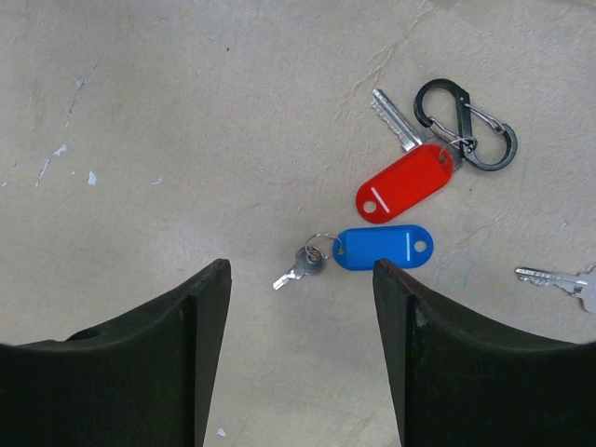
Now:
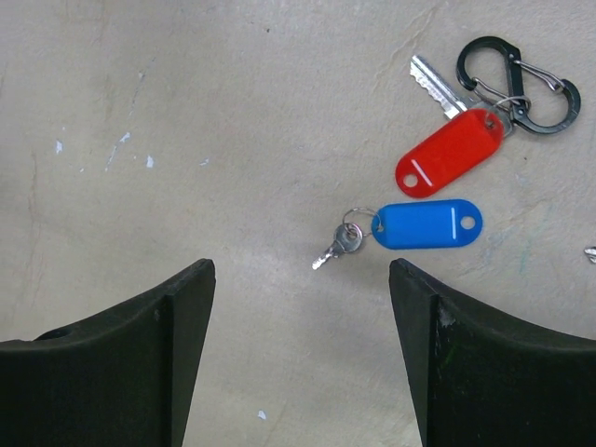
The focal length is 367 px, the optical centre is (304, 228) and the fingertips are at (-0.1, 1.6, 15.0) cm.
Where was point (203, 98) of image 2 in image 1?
[155, 113]
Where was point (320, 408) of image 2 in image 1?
[281, 420]
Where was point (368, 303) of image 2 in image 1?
[328, 320]
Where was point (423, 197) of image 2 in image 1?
[381, 223]
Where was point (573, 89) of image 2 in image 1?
[511, 133]
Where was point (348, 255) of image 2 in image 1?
[309, 276]
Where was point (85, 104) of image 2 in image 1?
[6, 110]
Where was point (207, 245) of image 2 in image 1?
[160, 267]
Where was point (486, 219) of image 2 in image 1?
[436, 243]
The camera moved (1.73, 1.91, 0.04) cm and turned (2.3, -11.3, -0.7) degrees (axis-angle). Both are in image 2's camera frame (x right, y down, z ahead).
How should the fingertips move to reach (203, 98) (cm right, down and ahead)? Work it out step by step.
In image 1: (155, 113)
Lens distortion: small
Corrected for the turn = (155, 113) rotated by (-2.3, 11.3, 0.7) degrees = (236, 134)
Shift in y = 134 - 98 = 36 px
Pixels from centre = 134 - 228 = -94 px
Depth = (focal length * move down - pixels from centre * move ahead) / shift = (367 * 1.91 - (-94) * 0.04) / 36 = (700.97 - (-3.76)) / 36 = 704.73 / 36 = 19.6 cm
Right of the camera = (x - centre x) * depth / focal length = (203 - 304) * 19.6 / 367 = -5.4 cm
Down from the camera = (y - centre y) * depth / focal length = (98 - 228) * 19.6 / 367 = -6.9 cm
From the fingertips = (right, down, depth) - fingertips = (-5.4, -6.9, 19.6) - (-0.1, 1.6, 15.0) = (-5.3, -8.5, 4.6) cm
Would closing now pinch that exact spot? no
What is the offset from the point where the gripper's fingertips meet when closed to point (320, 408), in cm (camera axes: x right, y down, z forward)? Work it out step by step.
In image 1: (281, 420)
Lens distortion: small
Corrected for the turn = (281, 420) rotated by (-2.3, 11.3, 0.7) degrees = (351, 441)
Shift in y = 441 - 408 = 33 px
Pixels from centre = 441 - 228 = 213 px
Depth = (focal length * move down - pixels from centre * move ahead) / shift = (367 * 1.91 - 213 * 0.04) / 33 = (700.97 - 8.52) / 33 = 692.45 / 33 = 21.0 cm
Right of the camera = (x - centre x) * depth / focal length = (320 - 304) * 21.0 / 367 = 0.9 cm
Down from the camera = (y - centre y) * depth / focal length = (408 - 228) * 21.0 / 367 = 10.3 cm
From the fingertips = (right, down, depth) - fingertips = (0.9, 10.3, 21.0) - (-0.1, 1.6, 15.0) = (1.0, 8.7, 6.0) cm
Would closing now pinch that exact spot? no
